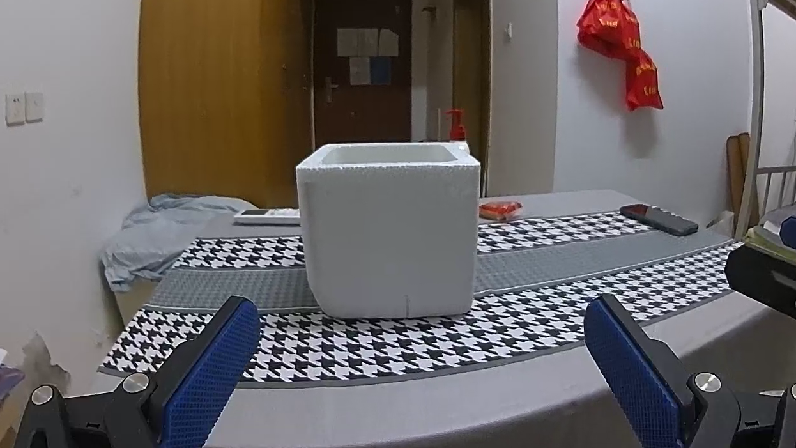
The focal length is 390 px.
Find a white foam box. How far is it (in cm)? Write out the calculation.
Location: (387, 213)
Opposite edges: (302, 232), (476, 228)
Size in the image = sqrt((476 - 302)^2 + (232 - 228)^2) = 174 px
True size: about 17.0 cm
Depth = focal length * true size / size in the image = 390 * 17.0 / 174 = 38.1 cm
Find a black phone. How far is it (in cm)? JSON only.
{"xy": [650, 216], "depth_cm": 67.7}
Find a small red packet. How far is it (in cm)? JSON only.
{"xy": [501, 210], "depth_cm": 70.9}
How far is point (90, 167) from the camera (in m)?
1.027
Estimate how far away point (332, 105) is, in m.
4.044
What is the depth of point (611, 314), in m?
0.095
